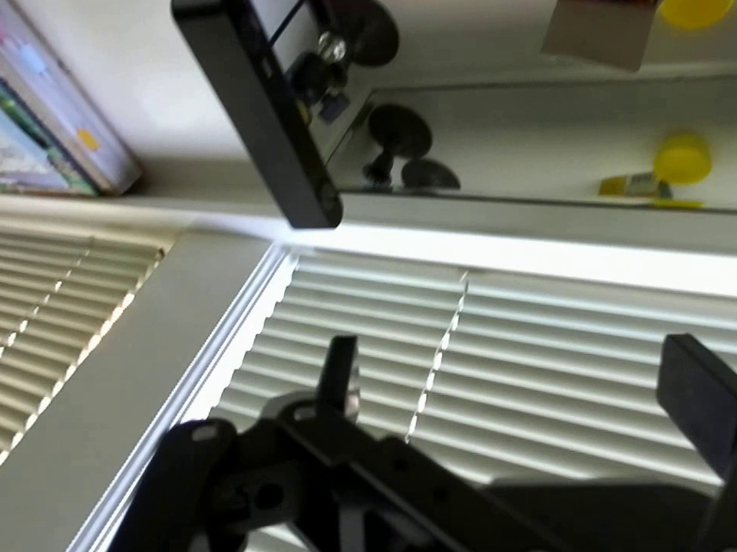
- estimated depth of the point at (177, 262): 24.5 in
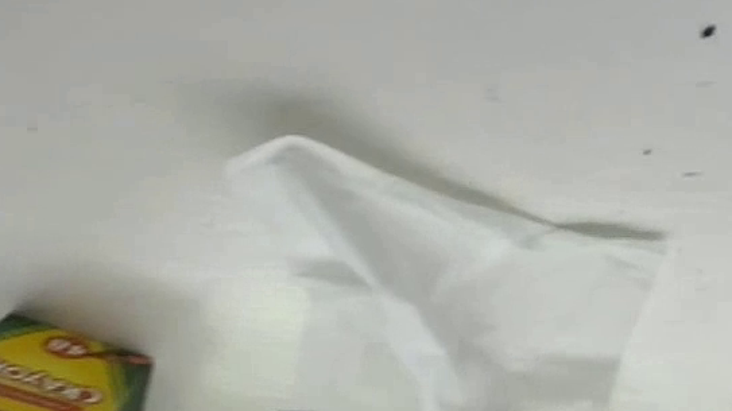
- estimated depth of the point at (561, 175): 17.8 in
